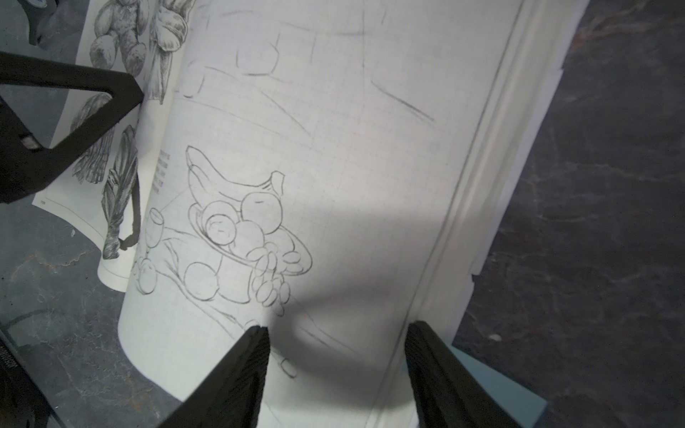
vertical aim offset for the book at column 296, row 193, gripper frame: up: 0.049 metres
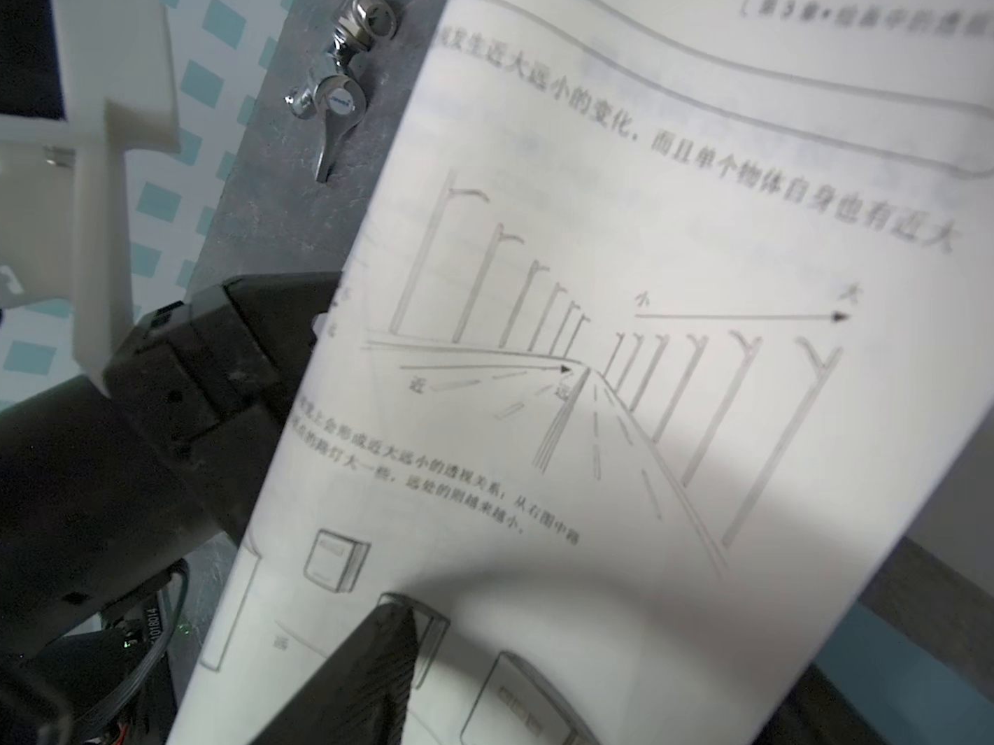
vertical aim offset for the page, gripper frame: up: 0.077 metres
